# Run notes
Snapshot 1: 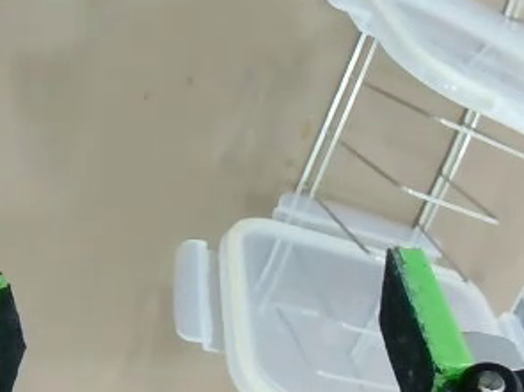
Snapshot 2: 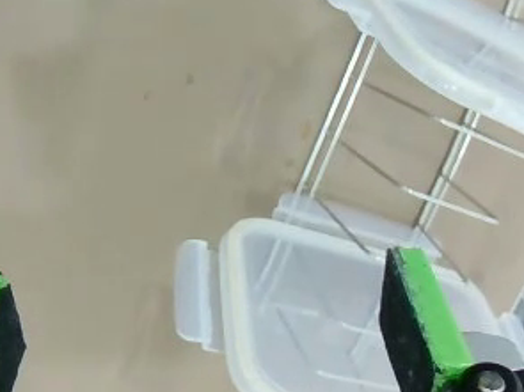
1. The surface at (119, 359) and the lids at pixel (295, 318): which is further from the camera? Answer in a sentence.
Out of the surface at (119, 359) and the lids at pixel (295, 318), the one further from the camera is the surface at (119, 359).
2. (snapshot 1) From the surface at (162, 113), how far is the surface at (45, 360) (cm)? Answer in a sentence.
The actual distance between the surface at (162, 113) and the surface at (45, 360) is close to 18.0 centimetres.
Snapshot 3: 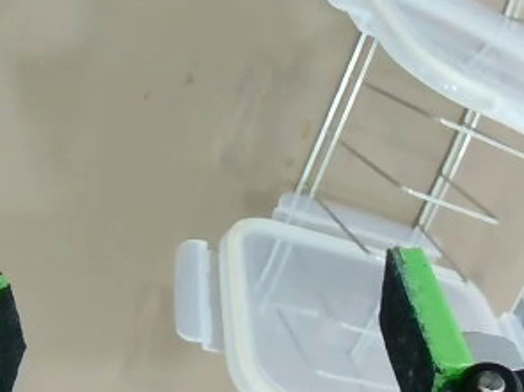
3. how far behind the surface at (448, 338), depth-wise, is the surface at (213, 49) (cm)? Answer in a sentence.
Along the viewing axis, the surface at (213, 49) lies beyond the surface at (448, 338) by 25.1 centimetres.
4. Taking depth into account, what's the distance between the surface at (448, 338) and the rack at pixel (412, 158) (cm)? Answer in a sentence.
distance from the surface at (448, 338) to the rack at pixel (412, 158) is roughly 31.5 centimetres
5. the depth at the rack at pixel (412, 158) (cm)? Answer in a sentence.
The rack at pixel (412, 158) appears at a camera distance of 41.3 centimetres.
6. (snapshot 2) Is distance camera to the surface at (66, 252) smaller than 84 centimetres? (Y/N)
Y
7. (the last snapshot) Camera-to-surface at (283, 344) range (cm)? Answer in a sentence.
Along the camera's viewing axis, the surface at (283, 344) is 30.7 centimetres out.
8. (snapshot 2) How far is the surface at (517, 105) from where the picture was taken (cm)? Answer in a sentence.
Seen from the camera, the surface at (517, 105) lies at a depth of 23.3 centimetres.
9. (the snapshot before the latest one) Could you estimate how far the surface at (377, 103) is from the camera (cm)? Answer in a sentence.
The distance from the camera to the surface at (377, 103) comes out to 39.4 centimetres.
